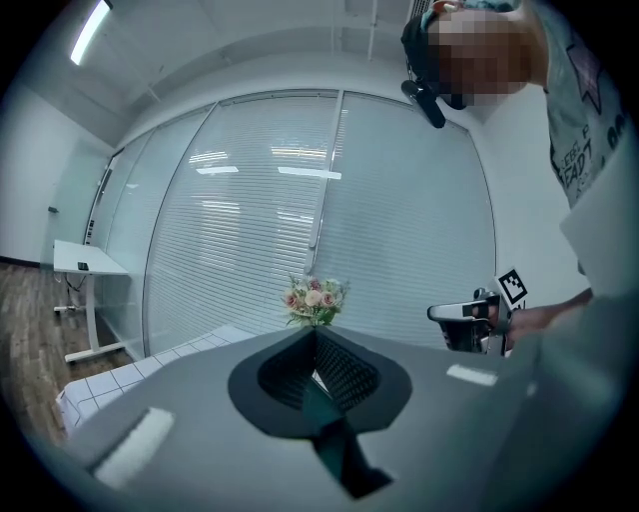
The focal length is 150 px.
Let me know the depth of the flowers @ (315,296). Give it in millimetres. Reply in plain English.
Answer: Along the camera's viewing axis, the flowers @ (315,296) are 344 millimetres out.
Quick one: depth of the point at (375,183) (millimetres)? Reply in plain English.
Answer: Judging by eye, the point at (375,183) is 680 millimetres from the camera.
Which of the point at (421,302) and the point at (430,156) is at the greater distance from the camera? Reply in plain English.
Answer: Between the point at (430,156) and the point at (421,302), the one that lies farther from the camera is the point at (430,156).
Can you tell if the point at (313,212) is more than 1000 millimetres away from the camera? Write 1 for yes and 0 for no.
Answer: 0
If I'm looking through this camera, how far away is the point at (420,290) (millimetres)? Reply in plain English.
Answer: In camera coordinates, the point at (420,290) has a depth of 603 millimetres.
